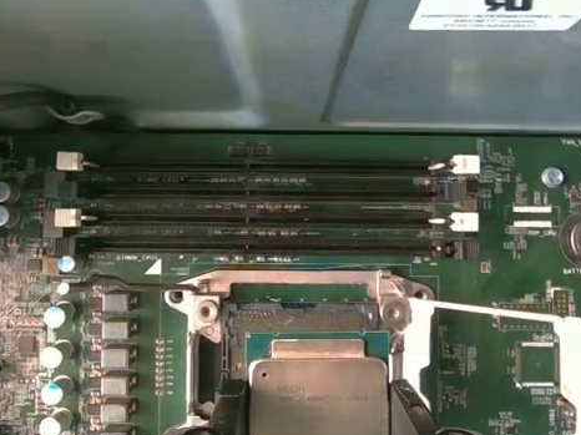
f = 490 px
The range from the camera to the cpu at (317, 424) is 14.7 centimetres.
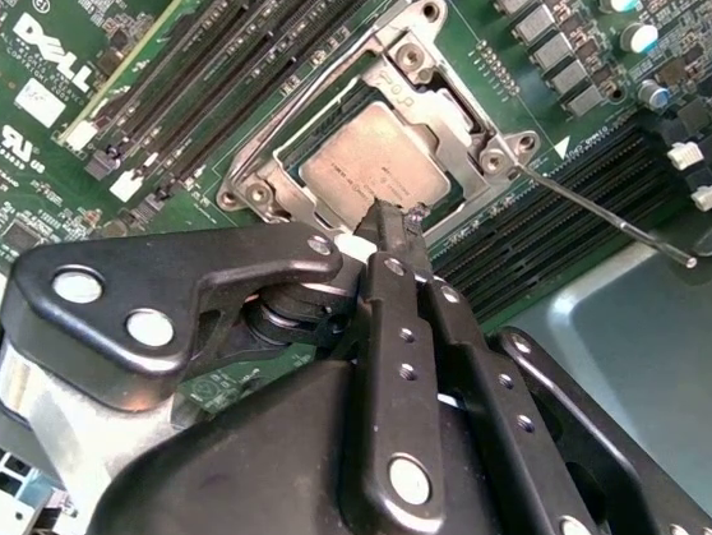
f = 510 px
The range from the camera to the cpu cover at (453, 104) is 16.3 centimetres.
